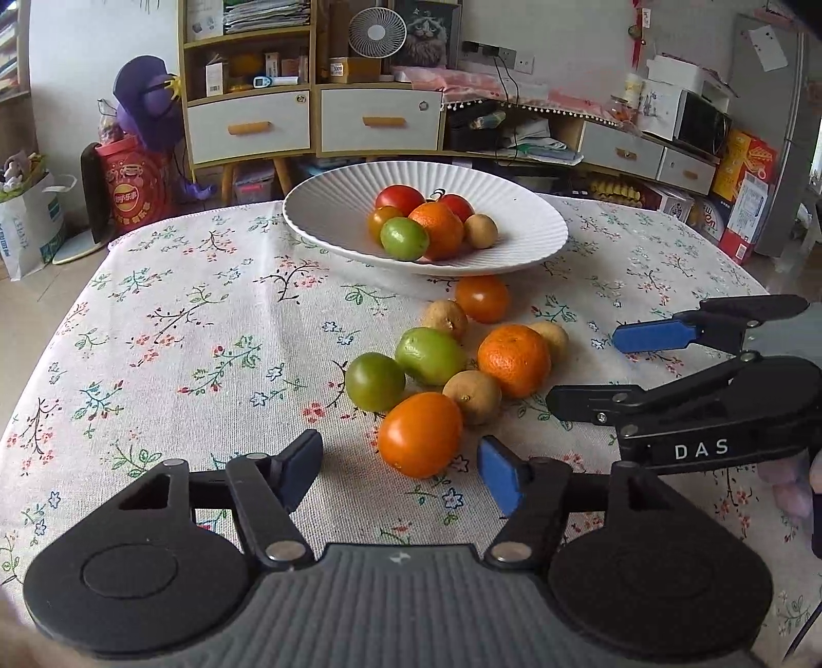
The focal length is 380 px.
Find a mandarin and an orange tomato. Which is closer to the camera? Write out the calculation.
Mandarin: at (514, 360), depth ≈ 16.3 cm
Orange tomato: at (419, 434), depth ≈ 13.5 cm
Depths: 13.5 < 16.3
Closer: orange tomato
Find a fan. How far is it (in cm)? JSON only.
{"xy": [377, 32], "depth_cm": 82.1}
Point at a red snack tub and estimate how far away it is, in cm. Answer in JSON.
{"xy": [126, 185], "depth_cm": 85.2}
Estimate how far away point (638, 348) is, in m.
0.19
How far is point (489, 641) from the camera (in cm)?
4.0
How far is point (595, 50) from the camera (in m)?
1.01
